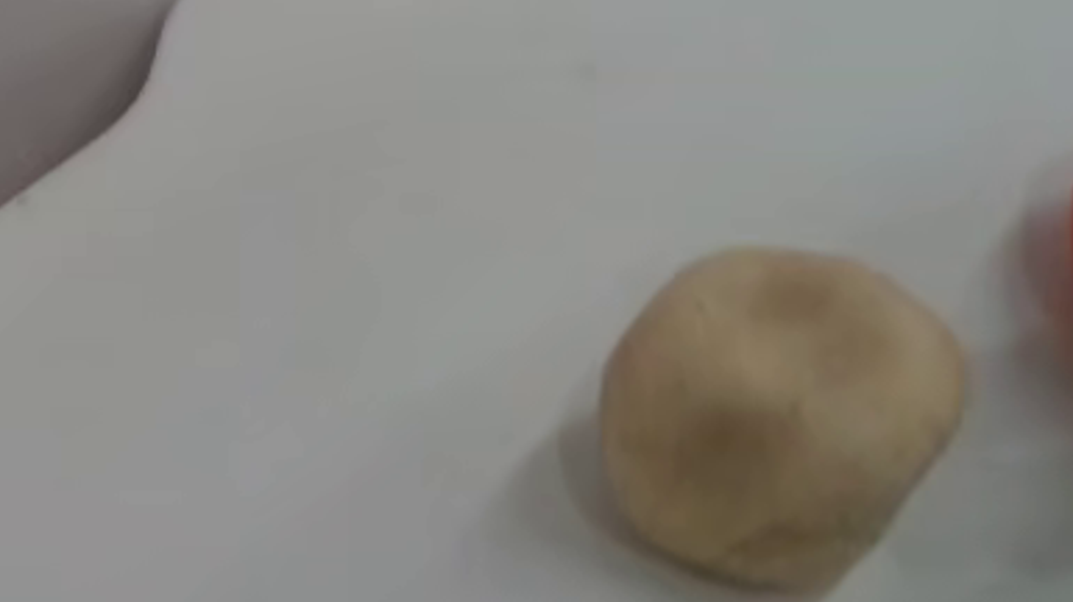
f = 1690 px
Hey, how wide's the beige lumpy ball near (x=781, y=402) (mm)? 54mm
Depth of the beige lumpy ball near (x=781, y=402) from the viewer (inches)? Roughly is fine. 11in
